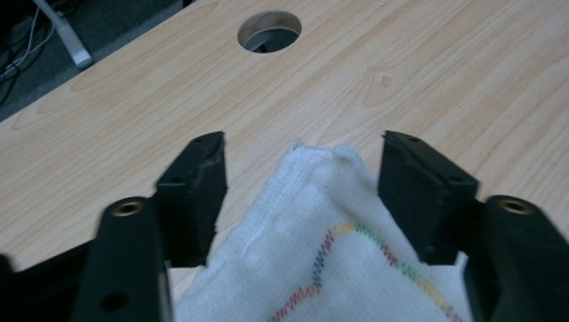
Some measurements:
The surface at (450,62) has a depth from the camera of 18.4 centimeters.
Looking at the surface at (153,141) and the surface at (246,238), the camera sits closer to the surface at (246,238).
Seen from the camera, the surface at (48,234) lies at a depth of 16.2 centimeters.
The camera depth at the surface at (346,289) is 12.8 centimeters.
Between the surface at (487,34) and the surface at (481,106), the one that comes first in depth is the surface at (481,106).
